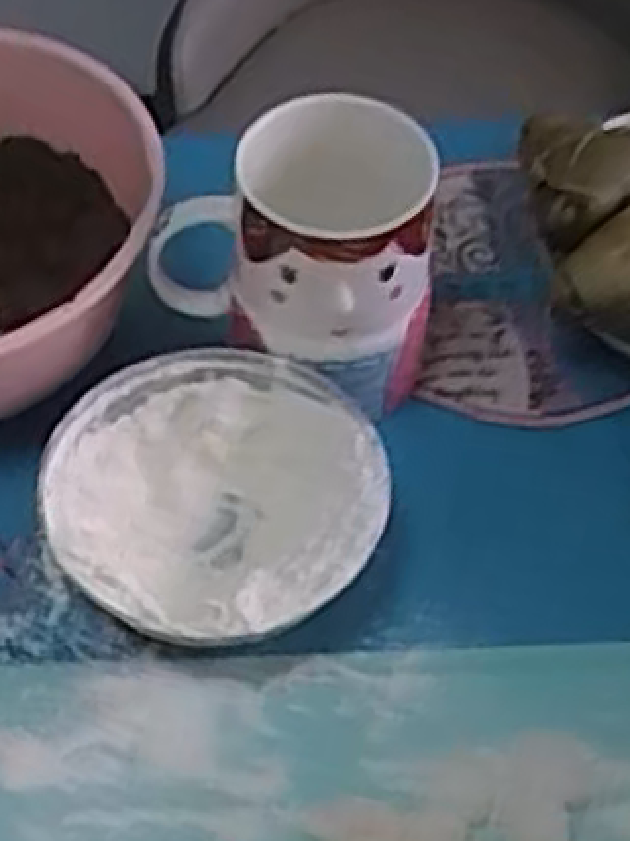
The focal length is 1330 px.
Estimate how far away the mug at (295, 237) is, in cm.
58.0
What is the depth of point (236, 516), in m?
0.536
